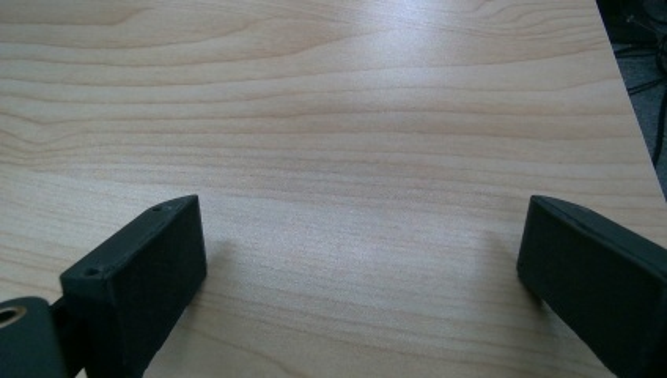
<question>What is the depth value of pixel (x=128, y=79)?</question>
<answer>Around 13.1 cm.</answer>
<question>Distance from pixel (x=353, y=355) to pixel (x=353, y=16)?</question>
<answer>Straight line: 13.2 cm.</answer>
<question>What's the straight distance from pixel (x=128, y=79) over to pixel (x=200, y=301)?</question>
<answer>Straight line: 9.2 cm.</answer>
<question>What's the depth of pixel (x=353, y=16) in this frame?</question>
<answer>The camera is 14.7 cm from pixel (x=353, y=16).</answer>
